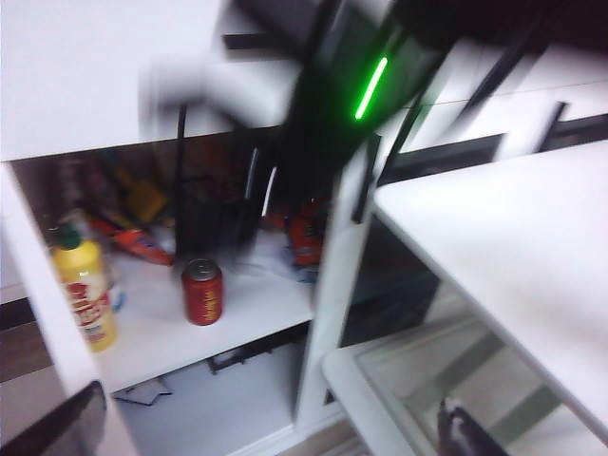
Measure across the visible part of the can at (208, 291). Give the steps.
True span ~ 6.2 cm
Edges: (184, 293), (222, 291)
Span in the image = sqrt((222 - 184)**2 + (293 - 291)**2) = 38 px
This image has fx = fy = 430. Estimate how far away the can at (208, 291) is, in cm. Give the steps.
Depth = focal length * true span / span in the image = 430 * 6.2 / 38 = 70.2 cm
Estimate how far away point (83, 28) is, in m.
0.355
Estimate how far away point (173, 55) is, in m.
0.401
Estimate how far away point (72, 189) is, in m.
0.790
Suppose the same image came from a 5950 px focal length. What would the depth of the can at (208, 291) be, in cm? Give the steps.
Depth = focal length * true span / span in the image = 5950 * 6.2 / 38 = 970.8 cm
